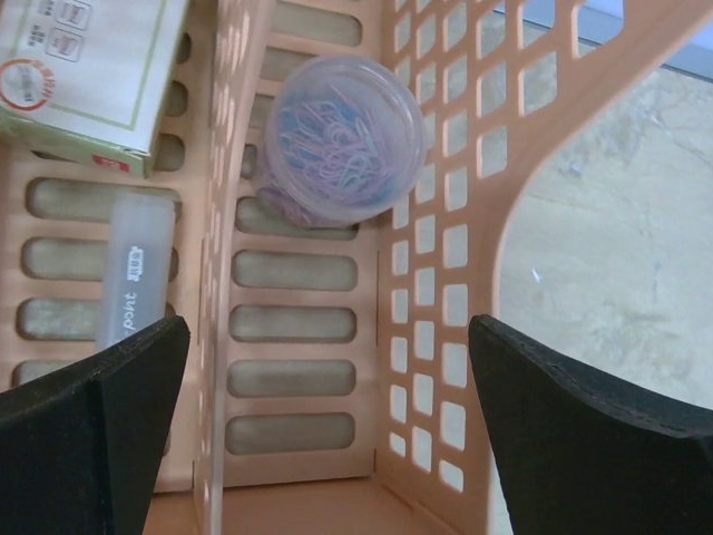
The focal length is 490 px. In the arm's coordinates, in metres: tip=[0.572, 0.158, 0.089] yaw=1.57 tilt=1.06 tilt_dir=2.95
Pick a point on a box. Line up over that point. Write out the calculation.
Box: pixel (75, 75)
Where the gripper would land: (278, 329)
Offset right in the image ~ -0.082 m
Offset up in the image ~ 0.089 m
Image right, in the arm's axes = (cos(yaw), sin(yaw)) = (cos(1.57), sin(1.57)) = (0.001, 1.000)
Image up, in the arm's axes = (-sin(yaw), cos(yaw)) = (-1.000, 0.001)
Move = offset right * image right + offset up * image up = -0.082 * (0.001, 1.000) + 0.089 * (-1.000, 0.001) = (-0.089, -0.082) m
New position = tip + move = (0.572, 0.158) + (-0.089, -0.082) = (0.483, 0.076) m
Distance to move = sqrt((-0.089)**2 + (-0.082)**2) = 0.121 m
Lined up before the move (within 0.02 m)? 0.121 >= 0.02, so no
